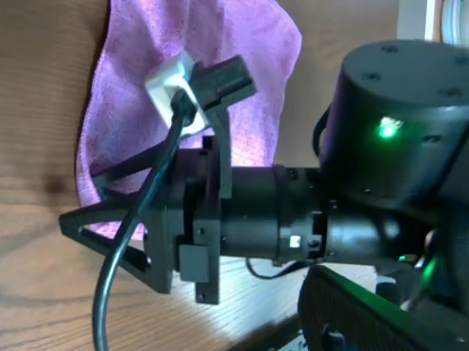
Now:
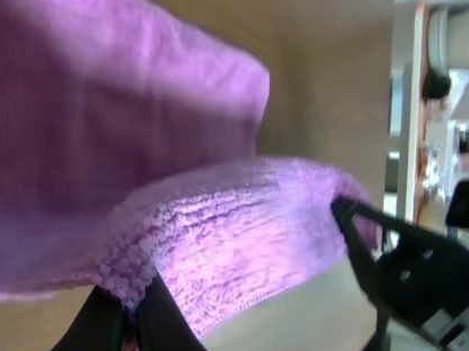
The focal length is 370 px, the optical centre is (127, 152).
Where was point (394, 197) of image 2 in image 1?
hidden
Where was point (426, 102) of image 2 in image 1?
hidden
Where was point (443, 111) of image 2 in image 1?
hidden
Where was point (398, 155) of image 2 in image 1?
hidden
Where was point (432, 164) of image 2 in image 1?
hidden
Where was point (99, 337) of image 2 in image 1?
on the gripper
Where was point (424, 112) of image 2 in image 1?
hidden
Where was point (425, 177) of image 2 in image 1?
hidden
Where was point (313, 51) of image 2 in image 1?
[307, 6]
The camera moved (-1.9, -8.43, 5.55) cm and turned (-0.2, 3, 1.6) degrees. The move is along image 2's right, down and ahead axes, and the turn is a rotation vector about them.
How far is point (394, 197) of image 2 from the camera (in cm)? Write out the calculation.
In image 1: hidden, so can't triangulate
Estimated depth: about 104.1 cm
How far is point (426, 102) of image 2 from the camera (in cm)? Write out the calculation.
In image 1: hidden, so can't triangulate
Estimated depth: about 103.1 cm
